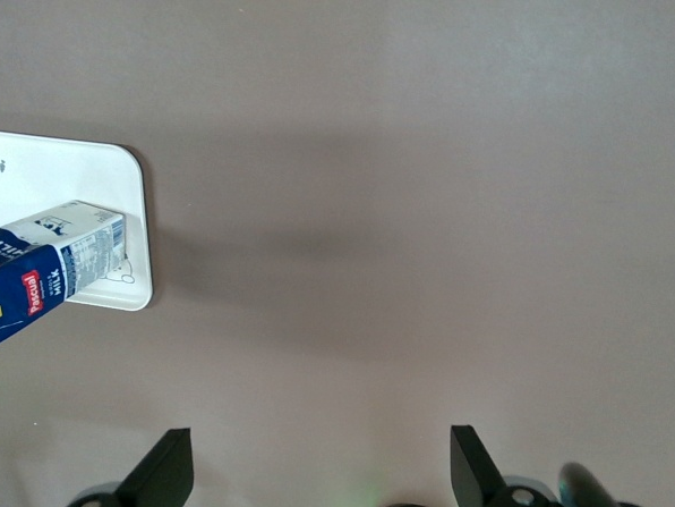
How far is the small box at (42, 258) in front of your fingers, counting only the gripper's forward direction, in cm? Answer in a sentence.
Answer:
The remaining forward travel before the fingers are even with the small box at (42, 258) is 27.9 centimeters.
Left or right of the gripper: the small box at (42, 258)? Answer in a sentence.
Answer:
Aligning the TCP with the small box at (42, 258) requires a shift to the left.
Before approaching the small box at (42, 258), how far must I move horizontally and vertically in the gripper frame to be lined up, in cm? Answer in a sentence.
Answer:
To center the small box at (42, 258) on the tool axis, the gripper moves 29.4 centimeters left and 4.4 centimeters up.
